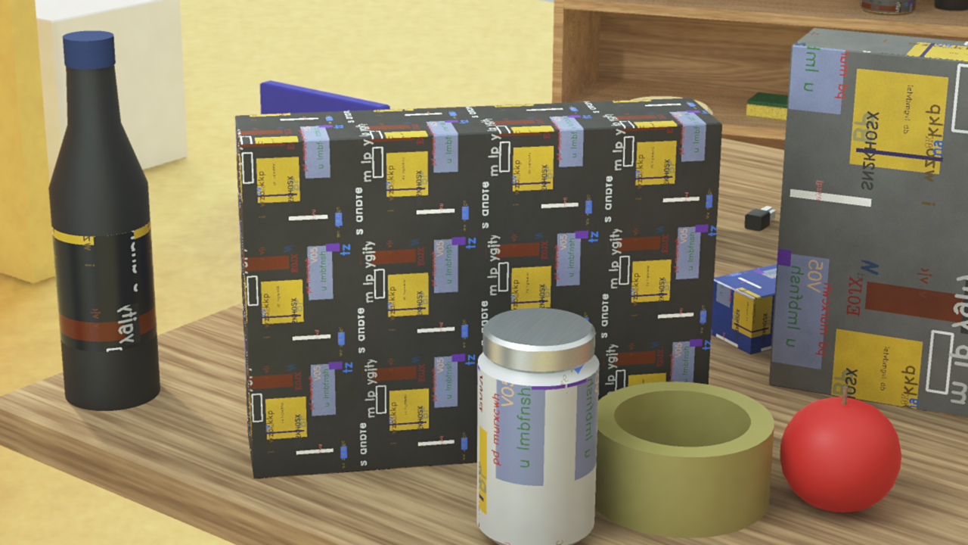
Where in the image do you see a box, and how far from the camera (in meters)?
(454,249), 0.994 meters

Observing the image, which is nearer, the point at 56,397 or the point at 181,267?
the point at 56,397

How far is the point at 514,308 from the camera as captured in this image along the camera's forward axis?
1.012m

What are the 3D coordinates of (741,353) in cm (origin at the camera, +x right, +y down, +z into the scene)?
(17.5, 5.5, 120.3)

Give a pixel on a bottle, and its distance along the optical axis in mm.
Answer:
(102, 241), 1070 mm

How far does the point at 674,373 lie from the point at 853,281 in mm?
145

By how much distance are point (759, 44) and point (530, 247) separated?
209.0cm

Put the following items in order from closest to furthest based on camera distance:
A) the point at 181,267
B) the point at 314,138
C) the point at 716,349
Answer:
the point at 314,138 → the point at 716,349 → the point at 181,267

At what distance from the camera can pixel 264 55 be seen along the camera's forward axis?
5807 mm

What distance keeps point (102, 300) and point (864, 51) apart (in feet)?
1.589

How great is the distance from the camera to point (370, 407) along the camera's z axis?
1.017m

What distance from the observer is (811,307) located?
112.4 cm

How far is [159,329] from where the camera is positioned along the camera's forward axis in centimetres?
351.4

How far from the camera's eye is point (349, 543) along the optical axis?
0.948 meters

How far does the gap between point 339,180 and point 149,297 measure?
0.199 metres

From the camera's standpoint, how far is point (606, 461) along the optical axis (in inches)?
38.12

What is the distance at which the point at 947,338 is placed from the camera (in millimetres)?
1095

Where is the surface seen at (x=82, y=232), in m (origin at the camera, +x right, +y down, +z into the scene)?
(-0.242, -0.024, 1.068)

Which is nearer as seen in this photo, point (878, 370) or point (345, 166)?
point (345, 166)
